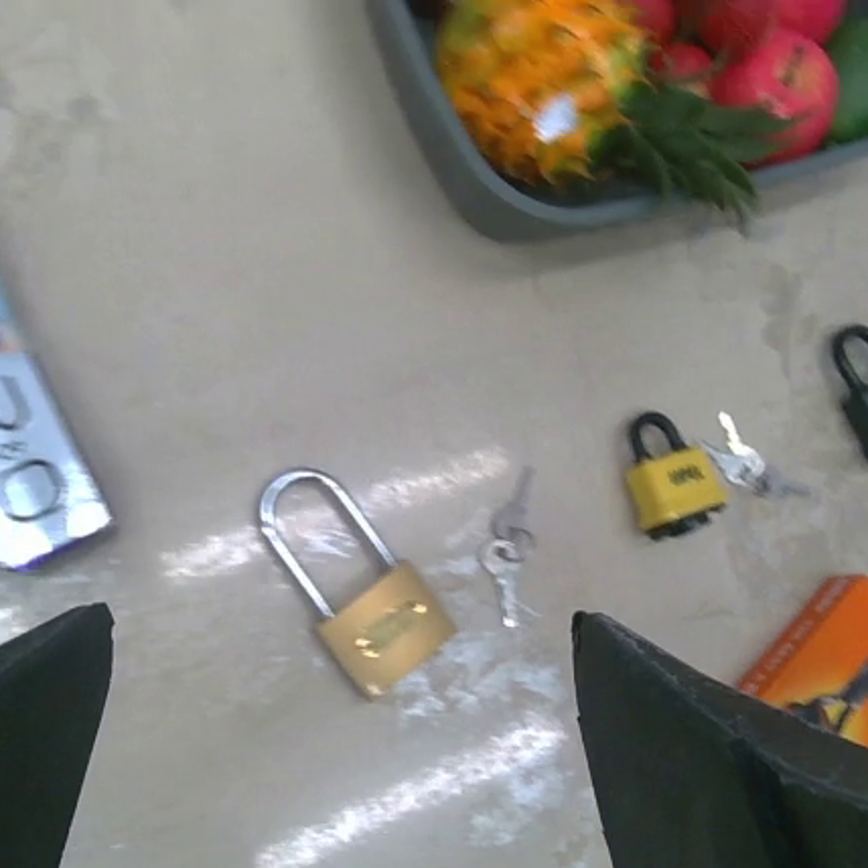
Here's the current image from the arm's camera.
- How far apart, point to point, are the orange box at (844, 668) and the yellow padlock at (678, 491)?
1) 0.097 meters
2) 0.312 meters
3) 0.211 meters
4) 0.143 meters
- 4)
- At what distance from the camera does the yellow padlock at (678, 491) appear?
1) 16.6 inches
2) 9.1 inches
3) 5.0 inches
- 1)
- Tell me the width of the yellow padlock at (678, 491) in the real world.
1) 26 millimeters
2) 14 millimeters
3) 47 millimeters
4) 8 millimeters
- 3)
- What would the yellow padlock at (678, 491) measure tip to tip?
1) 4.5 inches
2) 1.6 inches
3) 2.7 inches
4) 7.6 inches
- 3)
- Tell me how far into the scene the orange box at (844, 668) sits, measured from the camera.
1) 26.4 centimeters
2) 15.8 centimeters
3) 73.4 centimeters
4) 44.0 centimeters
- 4)
